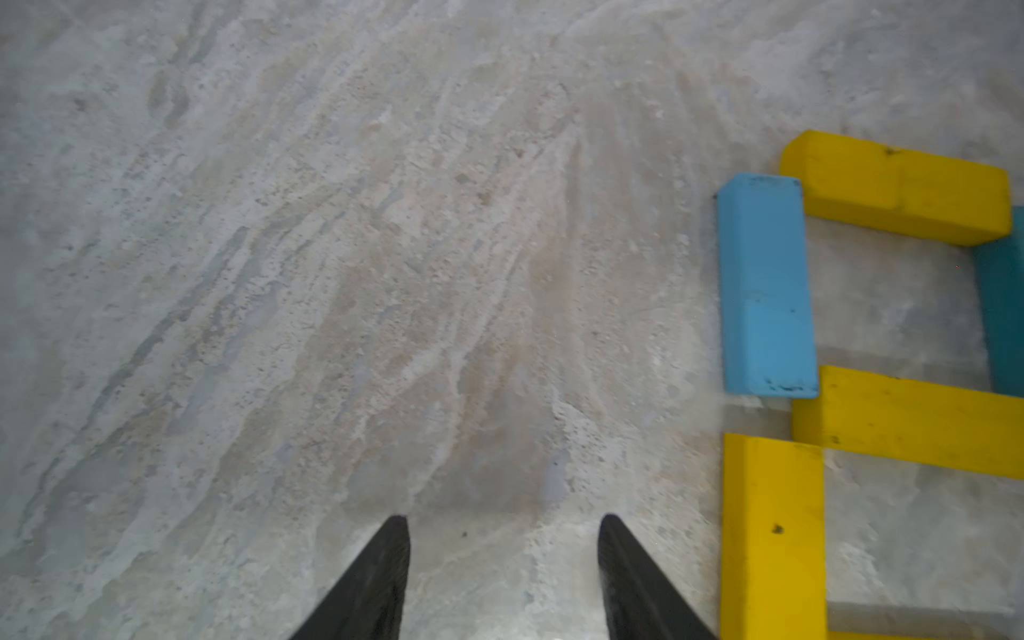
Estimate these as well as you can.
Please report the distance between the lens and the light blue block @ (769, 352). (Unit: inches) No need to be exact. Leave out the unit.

6

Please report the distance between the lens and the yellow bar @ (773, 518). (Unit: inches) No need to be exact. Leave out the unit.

5

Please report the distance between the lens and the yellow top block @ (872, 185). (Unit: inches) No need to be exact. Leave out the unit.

6

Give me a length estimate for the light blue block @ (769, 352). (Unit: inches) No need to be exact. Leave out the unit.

3

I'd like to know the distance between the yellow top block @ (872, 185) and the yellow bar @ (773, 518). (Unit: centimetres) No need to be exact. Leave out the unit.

14

